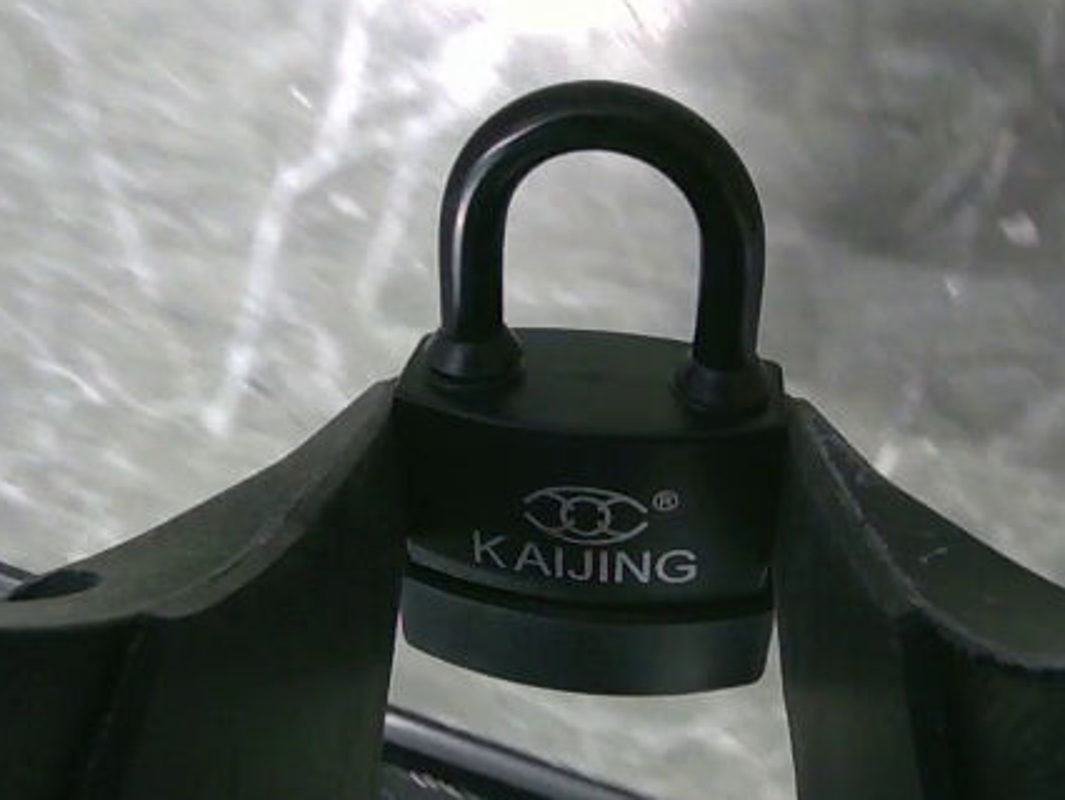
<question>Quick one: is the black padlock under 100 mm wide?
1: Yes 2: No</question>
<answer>1</answer>
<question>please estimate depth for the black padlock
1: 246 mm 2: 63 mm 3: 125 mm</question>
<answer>3</answer>
